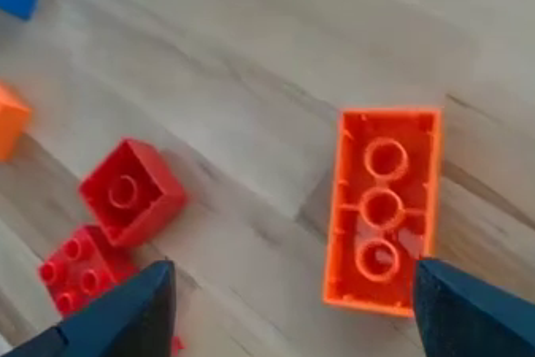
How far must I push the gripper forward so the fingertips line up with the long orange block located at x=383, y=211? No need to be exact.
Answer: About 60 mm
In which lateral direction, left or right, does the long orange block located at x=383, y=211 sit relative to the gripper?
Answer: Right
